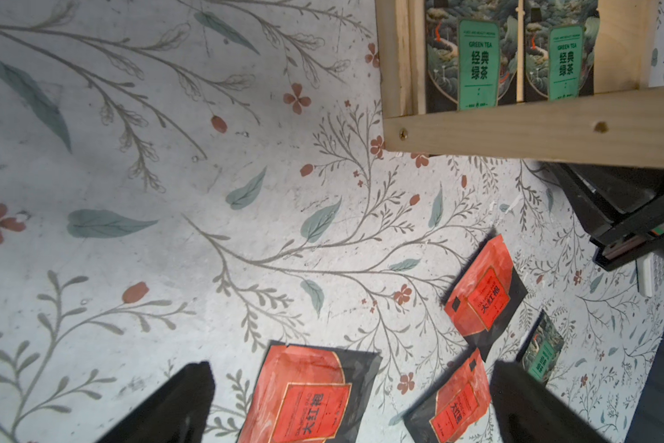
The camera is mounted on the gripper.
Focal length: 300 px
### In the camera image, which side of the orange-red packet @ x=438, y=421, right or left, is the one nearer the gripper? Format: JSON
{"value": "left"}

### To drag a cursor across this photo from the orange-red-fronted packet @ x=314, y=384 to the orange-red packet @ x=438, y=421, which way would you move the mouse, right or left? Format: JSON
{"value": "right"}

